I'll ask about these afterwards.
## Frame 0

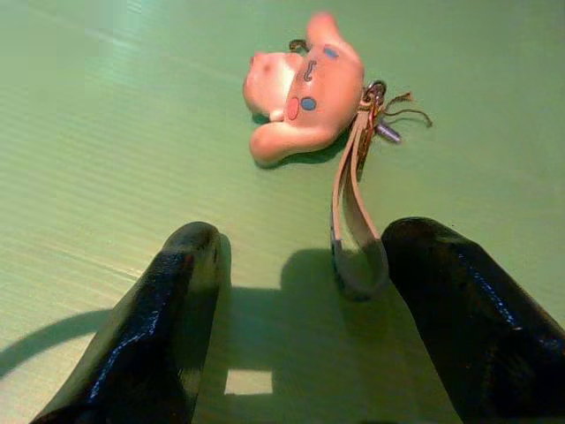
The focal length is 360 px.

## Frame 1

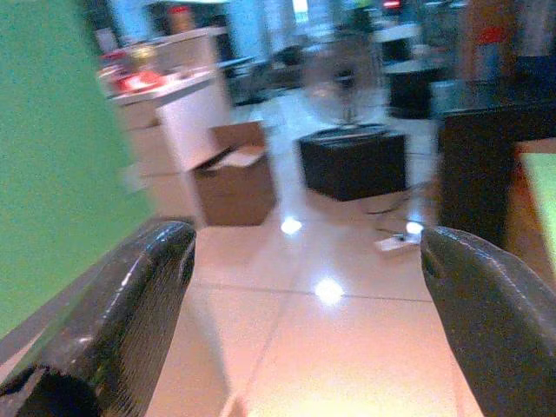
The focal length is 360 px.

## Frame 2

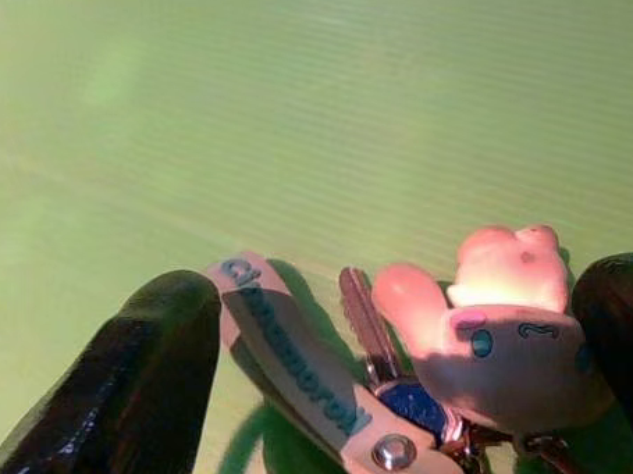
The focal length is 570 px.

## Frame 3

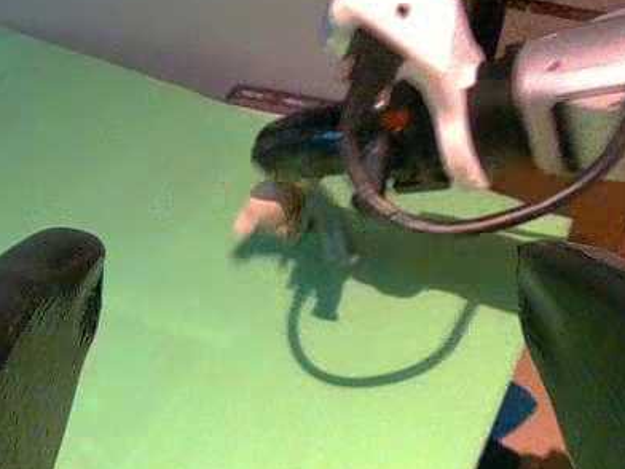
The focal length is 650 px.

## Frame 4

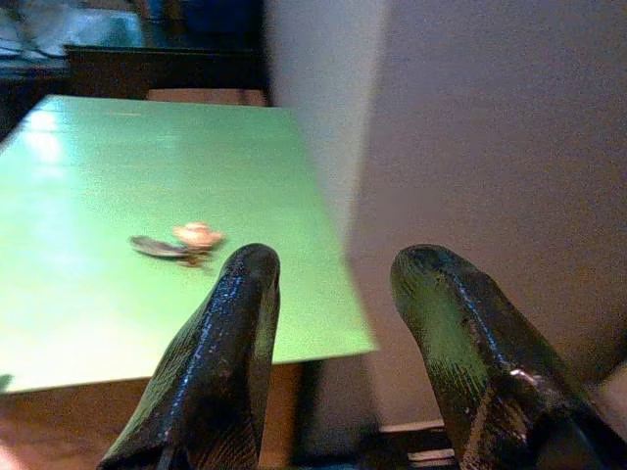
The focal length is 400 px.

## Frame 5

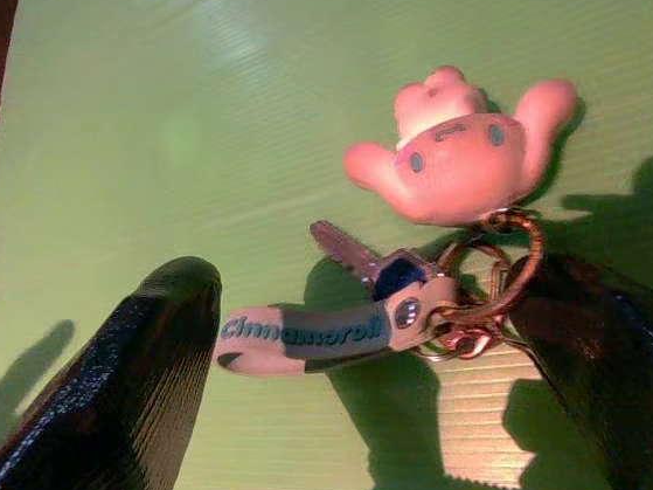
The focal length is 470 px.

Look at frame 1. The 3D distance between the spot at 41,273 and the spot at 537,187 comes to 78 centimetres.
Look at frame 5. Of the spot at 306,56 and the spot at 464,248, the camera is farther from the spot at 306,56.
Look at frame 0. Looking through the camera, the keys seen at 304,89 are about 11 centimetres away.
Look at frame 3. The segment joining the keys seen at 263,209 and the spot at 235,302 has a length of 6 centimetres.
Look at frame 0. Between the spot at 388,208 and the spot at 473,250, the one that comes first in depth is the spot at 473,250.
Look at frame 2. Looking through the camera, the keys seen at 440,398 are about 10 centimetres away.
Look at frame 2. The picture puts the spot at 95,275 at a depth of 15 centimetres.
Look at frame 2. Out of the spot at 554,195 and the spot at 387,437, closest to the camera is the spot at 387,437.
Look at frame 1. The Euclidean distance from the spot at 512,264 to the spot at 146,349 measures 8 centimetres.
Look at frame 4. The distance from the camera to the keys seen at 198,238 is 42 centimetres.
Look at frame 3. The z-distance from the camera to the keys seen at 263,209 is 39 centimetres.
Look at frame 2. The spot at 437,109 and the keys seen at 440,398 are 7 centimetres apart.
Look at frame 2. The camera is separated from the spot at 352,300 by 12 centimetres.
